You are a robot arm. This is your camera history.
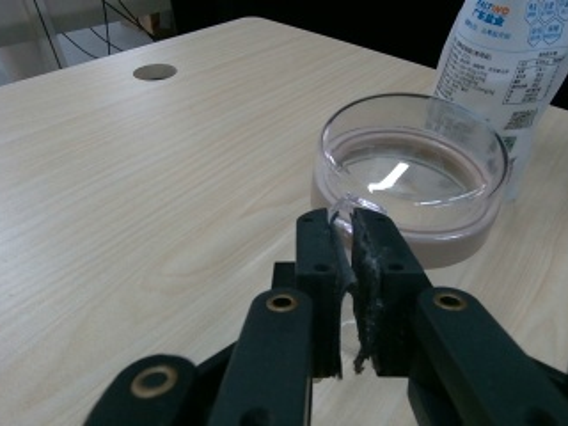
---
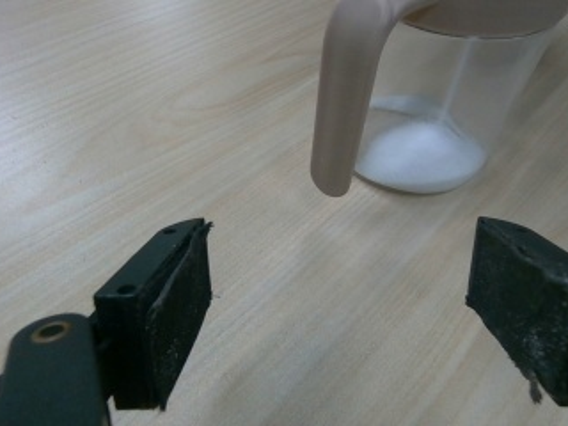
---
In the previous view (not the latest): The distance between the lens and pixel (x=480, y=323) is 63 mm.
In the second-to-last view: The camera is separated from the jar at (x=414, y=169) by 174 mm.
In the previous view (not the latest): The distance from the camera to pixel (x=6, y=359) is 200 mm.
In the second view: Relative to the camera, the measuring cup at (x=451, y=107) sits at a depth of 141 mm.
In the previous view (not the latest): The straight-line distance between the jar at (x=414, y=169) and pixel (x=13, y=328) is 222 mm.
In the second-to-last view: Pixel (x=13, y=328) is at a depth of 212 mm.
